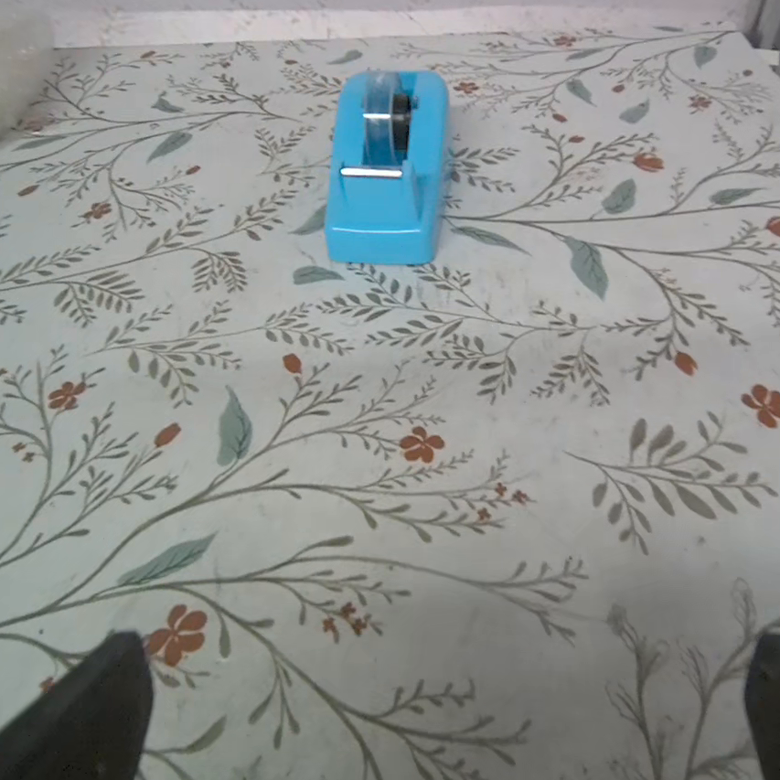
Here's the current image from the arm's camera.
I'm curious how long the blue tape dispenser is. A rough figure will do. 90 millimetres
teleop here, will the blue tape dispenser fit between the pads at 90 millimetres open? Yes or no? yes
